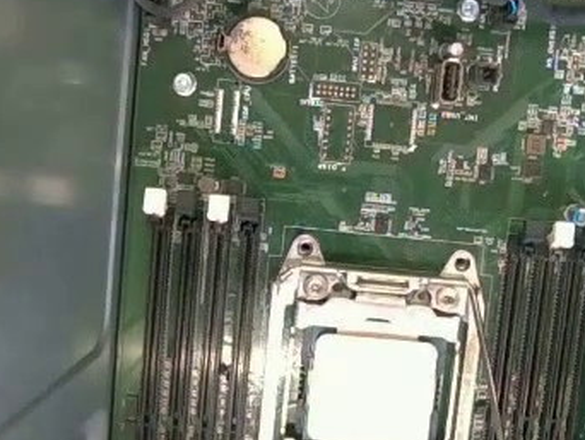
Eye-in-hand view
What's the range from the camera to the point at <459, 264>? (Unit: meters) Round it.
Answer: 0.24
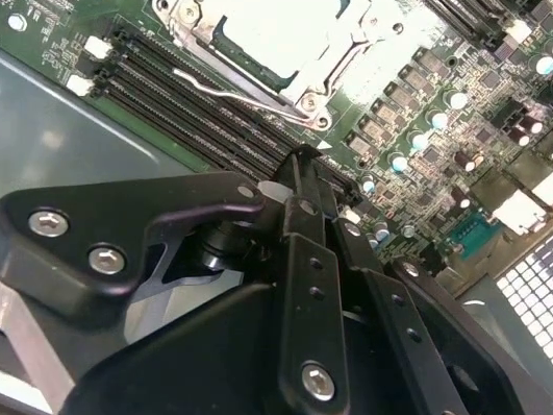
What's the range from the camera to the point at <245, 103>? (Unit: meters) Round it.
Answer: 0.21
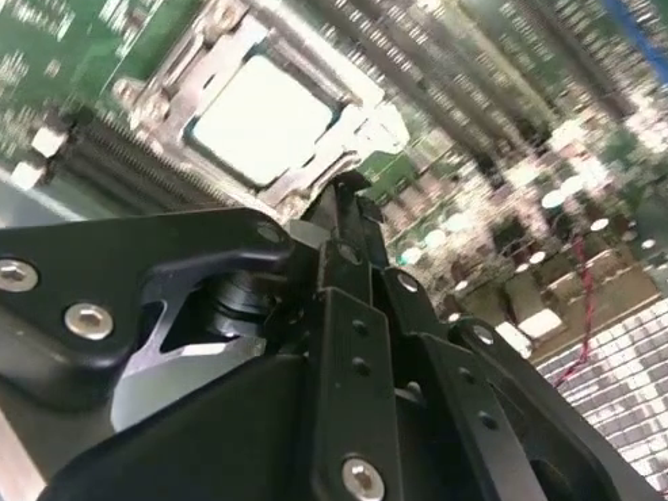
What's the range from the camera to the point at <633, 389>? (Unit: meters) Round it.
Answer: 0.22
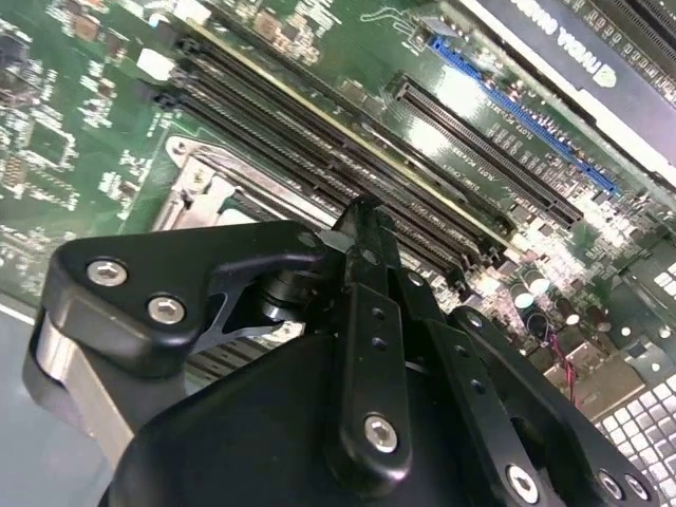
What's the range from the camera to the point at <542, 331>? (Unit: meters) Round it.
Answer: 0.19
